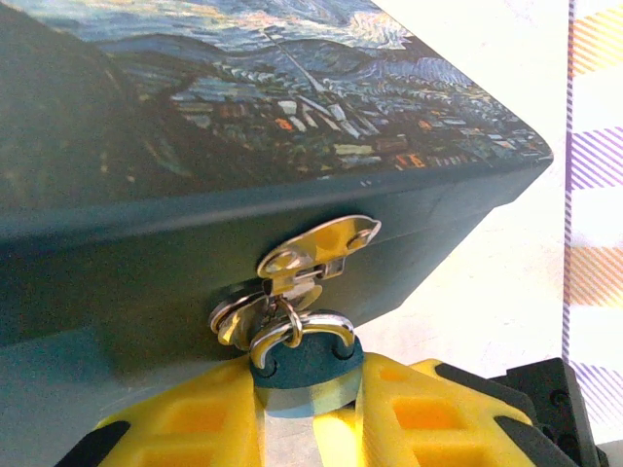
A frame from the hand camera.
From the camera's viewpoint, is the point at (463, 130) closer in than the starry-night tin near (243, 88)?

No.

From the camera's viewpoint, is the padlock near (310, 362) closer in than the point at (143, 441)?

No.

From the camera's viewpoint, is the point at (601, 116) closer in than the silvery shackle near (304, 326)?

No.

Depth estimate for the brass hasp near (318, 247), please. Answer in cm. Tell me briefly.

The brass hasp near (318, 247) lies at roughly 6.1 centimeters from the camera.

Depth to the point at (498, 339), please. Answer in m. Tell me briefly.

The depth of the point at (498, 339) is 0.398 meters.

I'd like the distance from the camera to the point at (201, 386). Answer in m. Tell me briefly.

The point at (201, 386) is at a depth of 0.075 meters.

